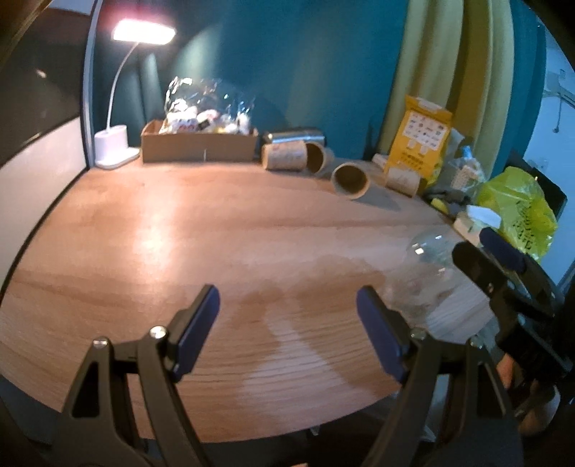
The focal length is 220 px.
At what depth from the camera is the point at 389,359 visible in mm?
71

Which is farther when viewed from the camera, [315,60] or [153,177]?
[315,60]

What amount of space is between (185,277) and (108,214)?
184 mm

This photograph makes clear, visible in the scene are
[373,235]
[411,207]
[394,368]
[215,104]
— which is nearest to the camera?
[394,368]

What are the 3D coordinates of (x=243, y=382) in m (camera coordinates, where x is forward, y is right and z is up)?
(0.143, -0.035, -0.117)

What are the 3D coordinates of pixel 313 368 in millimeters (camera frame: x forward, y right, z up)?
(164, 23, -116)

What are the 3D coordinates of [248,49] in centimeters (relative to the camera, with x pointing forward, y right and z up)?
(39.0, -9.5, 44.8)

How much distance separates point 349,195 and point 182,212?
320 mm

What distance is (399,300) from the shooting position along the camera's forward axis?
0.791 ft

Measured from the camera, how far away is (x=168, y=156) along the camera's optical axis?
409mm

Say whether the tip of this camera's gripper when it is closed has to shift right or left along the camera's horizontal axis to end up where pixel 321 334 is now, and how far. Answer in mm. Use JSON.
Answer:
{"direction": "right", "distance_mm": 32}

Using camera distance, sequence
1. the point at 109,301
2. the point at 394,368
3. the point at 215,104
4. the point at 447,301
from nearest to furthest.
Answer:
1. the point at 394,368
2. the point at 109,301
3. the point at 447,301
4. the point at 215,104

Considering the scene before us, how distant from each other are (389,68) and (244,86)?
0.458m

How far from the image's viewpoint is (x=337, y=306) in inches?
8.72

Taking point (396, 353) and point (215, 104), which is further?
point (215, 104)

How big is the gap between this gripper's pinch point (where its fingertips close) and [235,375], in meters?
0.090

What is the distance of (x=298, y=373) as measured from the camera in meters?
0.158

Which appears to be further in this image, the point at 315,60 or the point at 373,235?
the point at 315,60

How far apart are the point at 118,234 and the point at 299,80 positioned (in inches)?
21.59

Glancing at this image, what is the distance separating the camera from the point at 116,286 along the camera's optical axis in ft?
0.569

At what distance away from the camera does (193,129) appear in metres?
0.394

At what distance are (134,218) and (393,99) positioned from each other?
77.9cm

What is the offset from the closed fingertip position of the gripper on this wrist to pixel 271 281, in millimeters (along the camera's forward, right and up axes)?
(102, -16, -17)

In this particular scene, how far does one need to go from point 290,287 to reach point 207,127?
0.377 meters

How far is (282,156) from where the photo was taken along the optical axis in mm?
443

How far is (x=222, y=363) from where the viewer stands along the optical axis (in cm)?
15.1

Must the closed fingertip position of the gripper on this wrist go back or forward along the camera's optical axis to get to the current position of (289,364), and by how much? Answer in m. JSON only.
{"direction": "forward", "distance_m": 0.033}
